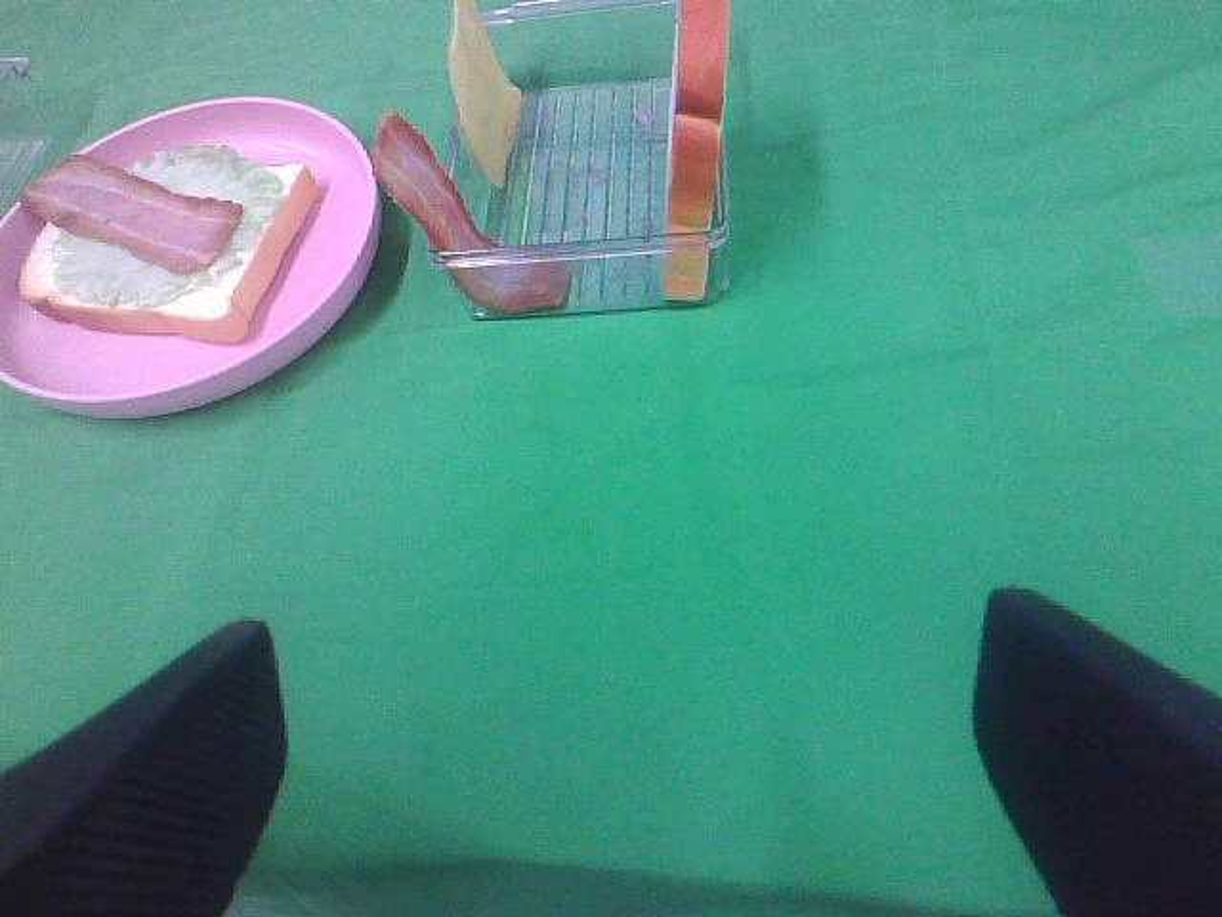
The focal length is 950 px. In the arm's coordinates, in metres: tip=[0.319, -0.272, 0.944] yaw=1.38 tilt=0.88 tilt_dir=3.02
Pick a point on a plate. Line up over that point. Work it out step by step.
Plate: at (104, 373)
Where the gripper would land: (649, 852)
Gap right in the image: about -0.251 m
Gap up in the image: about 0.211 m
Image right, in the arm's axes = (cos(yaw), sin(yaw)) = (cos(1.38), sin(1.38)) = (0.190, 0.982)
Image up, in the arm's axes = (-sin(yaw), cos(yaw)) = (-0.982, 0.190)
Move = gap right * image right + gap up * image up = -0.251 * (0.190, 0.982) + 0.211 * (-0.982, 0.190) = (-0.255, -0.206) m
New position = tip + move = (0.319, -0.272) + (-0.255, -0.206) = (0.064, -0.478) m
Distance to move = sqrt((-0.255)^2 + (-0.206)^2) = 0.328 m
Already lined up (within 0.02 m)? 0.328 >= 0.02, so no
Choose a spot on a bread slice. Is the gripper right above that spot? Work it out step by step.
Bread slice: at (218, 310)
Where the gripper would land: (649, 852)
Gap right in the image: about -0.192 m
Gap up in the image: about 0.231 m
Image right, in the arm's axes = (cos(yaw), sin(yaw)) = (cos(1.38), sin(1.38)) = (0.190, 0.982)
Image up, in the arm's axes = (-sin(yaw), cos(yaw)) = (-0.982, 0.190)
Move = gap right * image right + gap up * image up = -0.192 * (0.190, 0.982) + 0.231 * (-0.982, 0.190) = (-0.263, -0.145) m
New position = tip + move = (0.319, -0.272) + (-0.263, -0.145) = (0.056, -0.417) m
Distance to move = sqrt((-0.263)^2 + (-0.145)^2) = 0.300 m
Lined up (within 0.02 m)? 0.300 >= 0.02, so no
